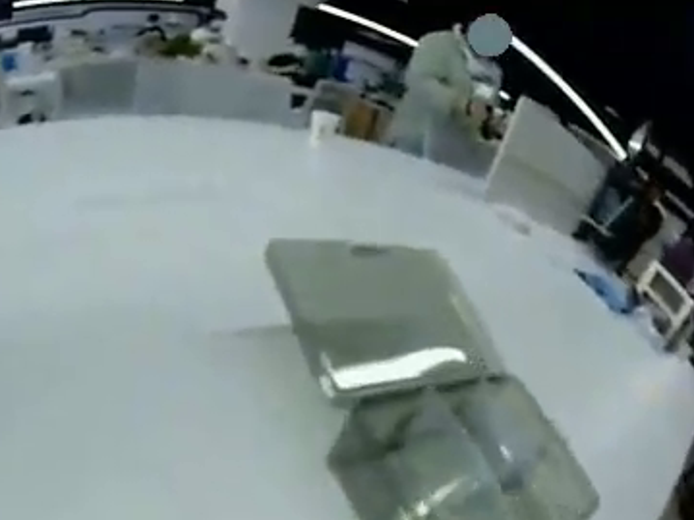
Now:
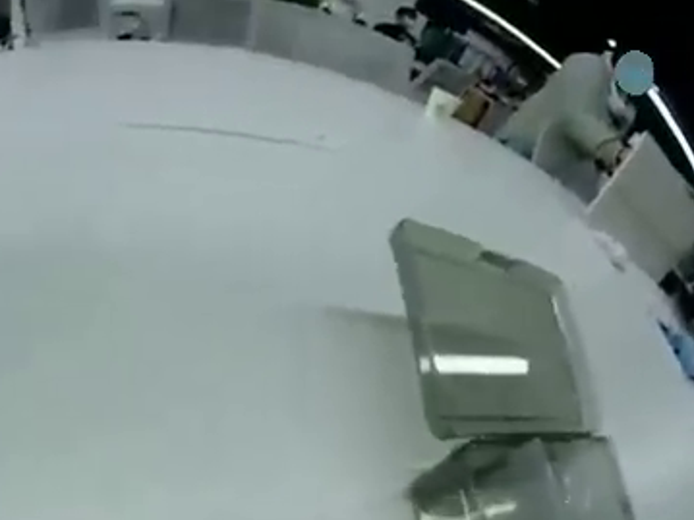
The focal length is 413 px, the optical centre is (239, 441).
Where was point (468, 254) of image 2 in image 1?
[339, 253]
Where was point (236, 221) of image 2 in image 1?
[140, 277]
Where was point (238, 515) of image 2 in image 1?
[180, 512]
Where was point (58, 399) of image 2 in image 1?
[16, 450]
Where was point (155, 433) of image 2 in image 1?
[99, 462]
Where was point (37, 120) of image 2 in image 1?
out of view
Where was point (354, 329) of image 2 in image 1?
[256, 345]
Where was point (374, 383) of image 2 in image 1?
[280, 385]
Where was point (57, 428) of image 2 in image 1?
[18, 473]
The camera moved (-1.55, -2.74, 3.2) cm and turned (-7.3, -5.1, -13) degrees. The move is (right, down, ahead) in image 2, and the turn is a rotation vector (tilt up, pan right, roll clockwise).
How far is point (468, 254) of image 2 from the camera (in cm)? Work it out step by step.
In image 1: (339, 253)
Lens distortion: too large to triangulate
Depth ~ 19.8 cm
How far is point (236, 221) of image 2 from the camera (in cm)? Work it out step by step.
In image 1: (140, 277)
Lens distortion: too large to triangulate
Depth ~ 26.8 cm
